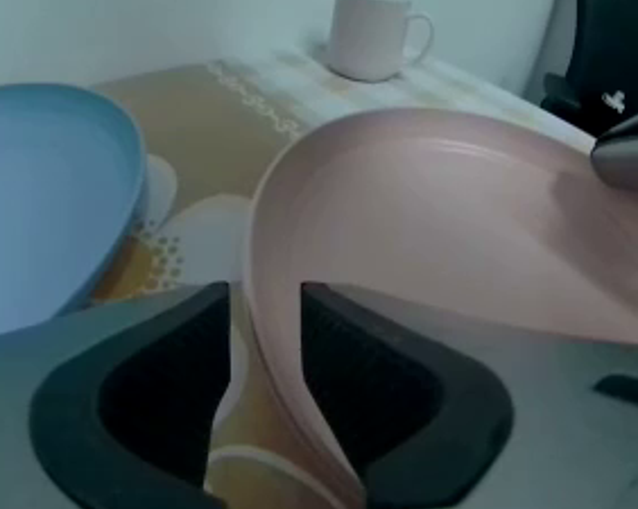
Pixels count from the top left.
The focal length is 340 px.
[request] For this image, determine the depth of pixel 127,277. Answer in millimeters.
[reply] Around 159mm
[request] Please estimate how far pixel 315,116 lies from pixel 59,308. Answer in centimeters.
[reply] Around 23.4cm
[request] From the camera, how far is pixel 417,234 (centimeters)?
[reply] Around 18.3cm
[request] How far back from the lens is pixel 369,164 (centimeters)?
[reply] Around 18.5cm
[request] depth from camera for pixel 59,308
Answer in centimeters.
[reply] Around 11.0cm
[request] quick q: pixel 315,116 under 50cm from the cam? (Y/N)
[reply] Y
